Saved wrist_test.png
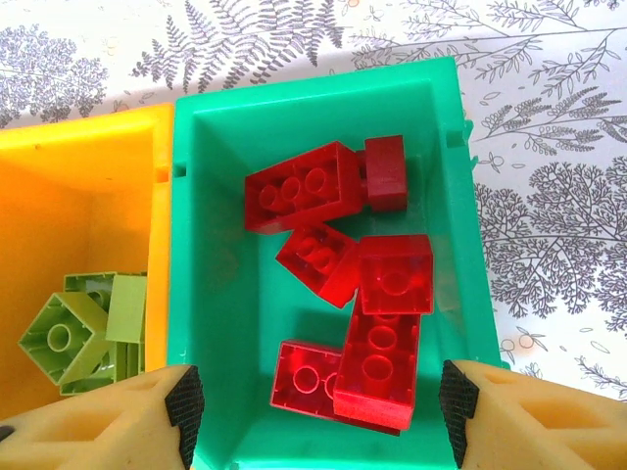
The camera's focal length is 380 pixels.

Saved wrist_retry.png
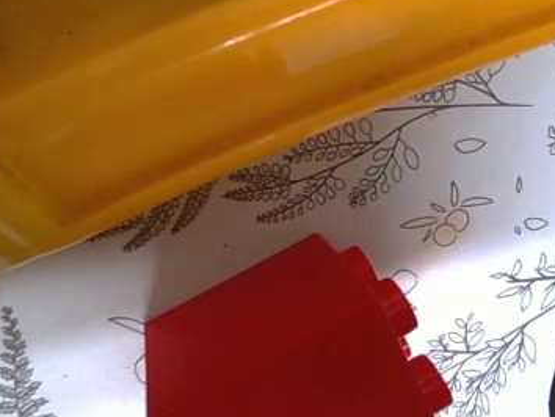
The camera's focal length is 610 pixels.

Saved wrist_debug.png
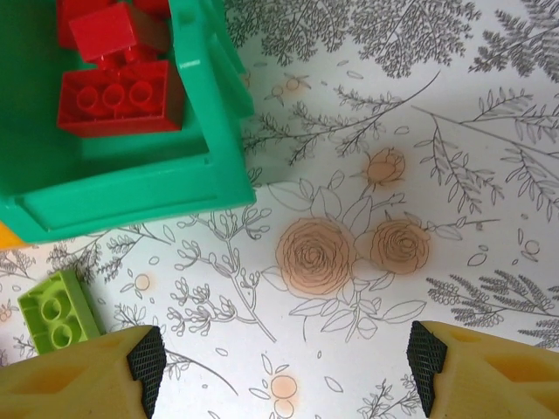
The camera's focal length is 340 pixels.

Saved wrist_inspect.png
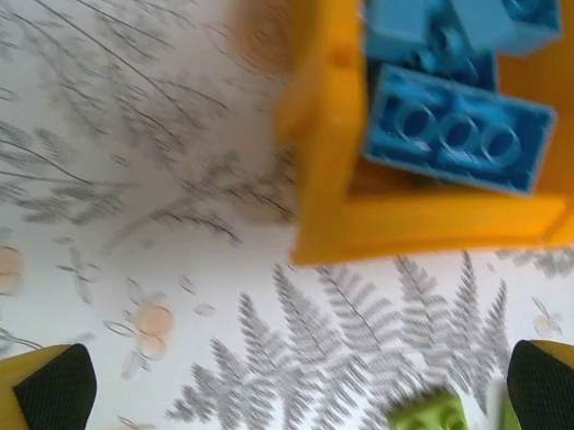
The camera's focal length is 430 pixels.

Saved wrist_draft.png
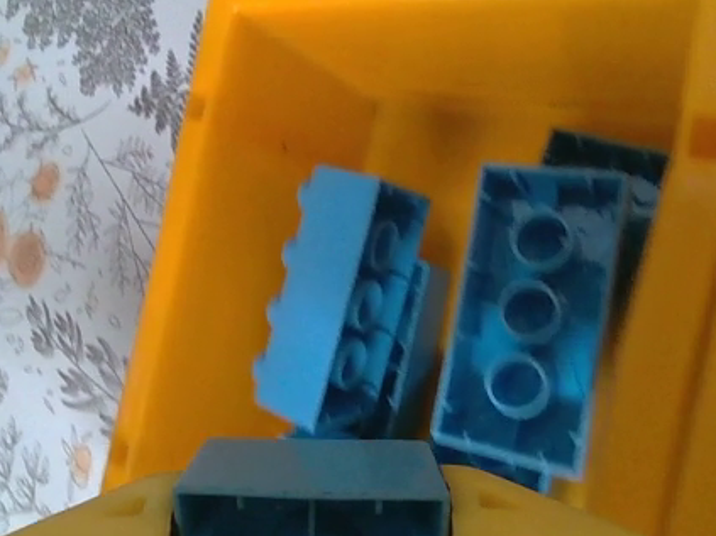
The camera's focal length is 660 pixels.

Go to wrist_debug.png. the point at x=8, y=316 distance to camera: 205mm
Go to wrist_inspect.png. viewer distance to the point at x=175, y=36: 174mm
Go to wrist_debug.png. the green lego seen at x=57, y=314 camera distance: 189mm
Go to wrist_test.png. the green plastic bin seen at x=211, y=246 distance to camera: 168mm
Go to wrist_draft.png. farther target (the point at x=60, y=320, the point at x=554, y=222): the point at x=60, y=320
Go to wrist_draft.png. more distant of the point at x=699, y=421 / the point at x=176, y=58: the point at x=176, y=58
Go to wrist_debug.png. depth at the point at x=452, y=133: 164mm
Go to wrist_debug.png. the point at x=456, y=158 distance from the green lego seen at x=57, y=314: 227mm
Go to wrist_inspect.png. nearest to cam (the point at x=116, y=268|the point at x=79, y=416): the point at x=79, y=416
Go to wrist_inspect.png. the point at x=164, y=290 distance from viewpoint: 168mm
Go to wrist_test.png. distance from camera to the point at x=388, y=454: 161mm
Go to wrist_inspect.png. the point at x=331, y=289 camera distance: 183mm
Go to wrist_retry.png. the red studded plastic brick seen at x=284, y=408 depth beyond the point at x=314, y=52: 25mm
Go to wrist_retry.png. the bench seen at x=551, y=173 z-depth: 129mm
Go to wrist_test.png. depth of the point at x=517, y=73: 218mm
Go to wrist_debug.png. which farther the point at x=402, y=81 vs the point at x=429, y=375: the point at x=402, y=81
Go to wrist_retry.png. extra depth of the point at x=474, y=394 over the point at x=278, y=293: 30mm
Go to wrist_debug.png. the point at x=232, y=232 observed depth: 181mm
